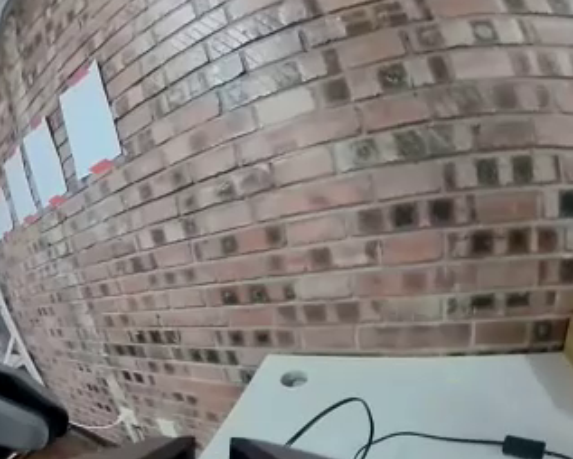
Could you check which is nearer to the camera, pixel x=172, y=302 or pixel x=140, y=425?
pixel x=172, y=302
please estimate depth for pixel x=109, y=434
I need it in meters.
approx. 0.971 meters
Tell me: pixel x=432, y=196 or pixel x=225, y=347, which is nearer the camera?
pixel x=432, y=196
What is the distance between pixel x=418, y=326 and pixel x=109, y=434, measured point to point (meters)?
approx. 1.560 meters
